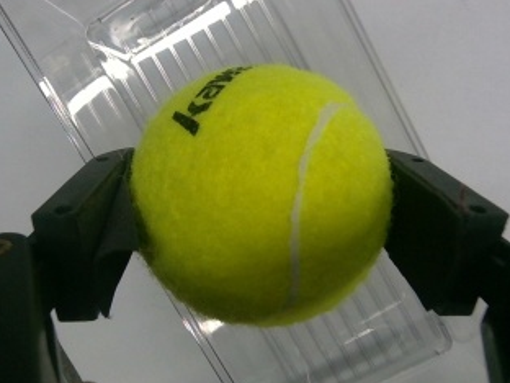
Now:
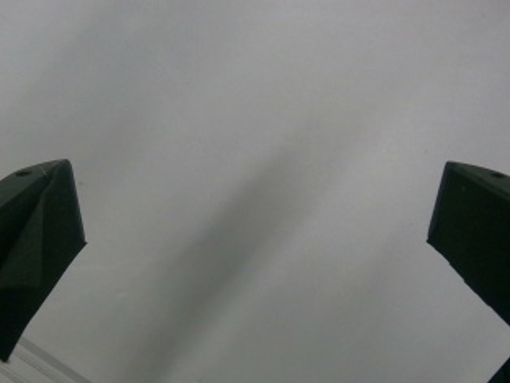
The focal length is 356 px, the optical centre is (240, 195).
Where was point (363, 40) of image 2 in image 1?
out of view
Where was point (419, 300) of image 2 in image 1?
out of view
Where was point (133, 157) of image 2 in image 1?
out of view
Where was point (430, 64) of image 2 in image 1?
out of view
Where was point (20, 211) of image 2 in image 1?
on the gripper
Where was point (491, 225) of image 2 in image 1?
on the gripper
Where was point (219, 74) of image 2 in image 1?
out of view
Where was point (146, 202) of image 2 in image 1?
out of view
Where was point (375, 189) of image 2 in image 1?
out of view
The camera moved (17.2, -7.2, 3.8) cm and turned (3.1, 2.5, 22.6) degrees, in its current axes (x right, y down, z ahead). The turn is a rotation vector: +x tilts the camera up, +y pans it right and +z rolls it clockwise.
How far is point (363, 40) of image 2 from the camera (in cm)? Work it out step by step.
Match in image 1: out of view, so can't triangulate
Depth ≈ 15.8 cm
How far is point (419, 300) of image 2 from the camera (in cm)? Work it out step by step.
Match in image 1: out of view, so can't triangulate
Depth ≈ 17.0 cm
